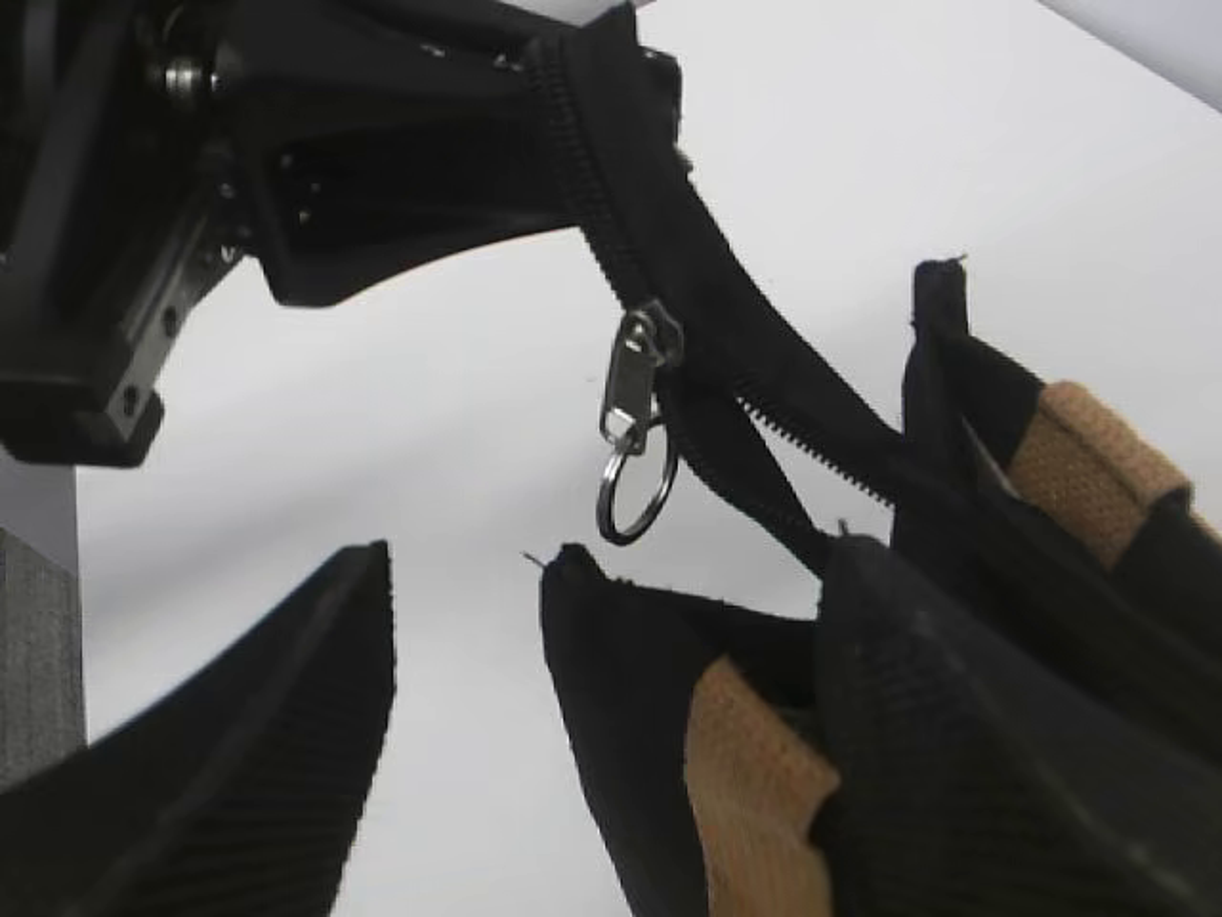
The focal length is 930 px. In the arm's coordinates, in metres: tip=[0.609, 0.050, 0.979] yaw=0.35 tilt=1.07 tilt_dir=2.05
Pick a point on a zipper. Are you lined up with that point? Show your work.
Zipper: at (631, 251)
Going straight down, the gripper lands at: (758, 900)
Error right in the image ≈ 0.006 m (as if seen from straight overhead; perspective puts the point's pixel left of the landing spot)
Error up in the image ≈ 0.063 m
Image right, in the arm's axes = (cos(yaw), sin(yaw)) = (cos(0.35), sin(0.35)) = (0.939, 0.343)
Image up, in the arm's axes = (-sin(yaw), cos(yaw)) = (-0.343, 0.939)
Move = error right × image right + error up × image up = 0.006 × (0.939, 0.343) + 0.063 × (-0.343, 0.939) = (-0.016, 0.061) m
New position = tip + move = (0.609, 0.050) + (-0.016, 0.061) = (0.593, 0.111) m
Length of the move = √((-0.016)² + 0.061²) = 0.063 m
Lined up (within 0.02 m)? 0.063 ≥ 0.02, so no
